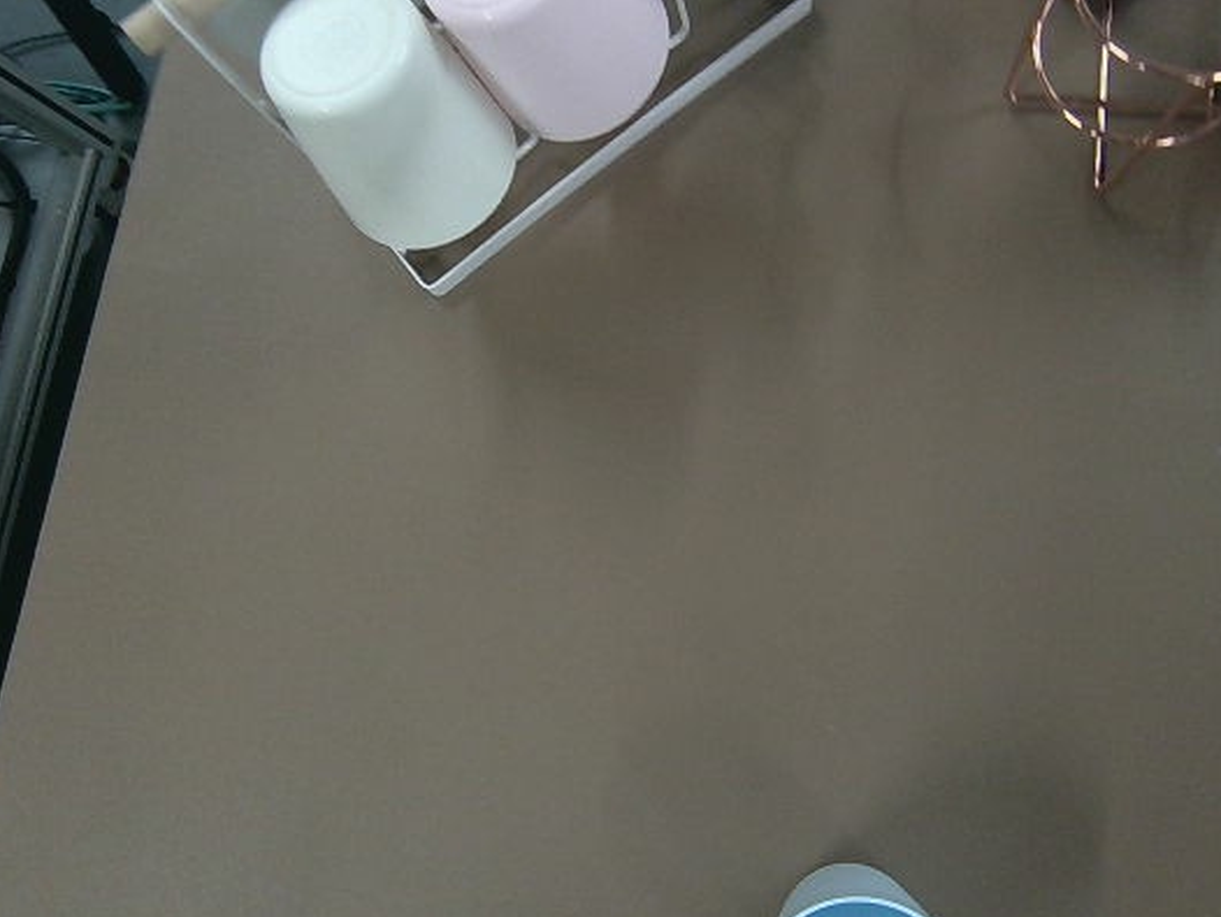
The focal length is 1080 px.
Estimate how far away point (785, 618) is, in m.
0.488
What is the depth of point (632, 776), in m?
0.484
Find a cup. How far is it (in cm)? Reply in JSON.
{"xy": [402, 133], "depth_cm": 39.2}
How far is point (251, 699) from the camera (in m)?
0.515
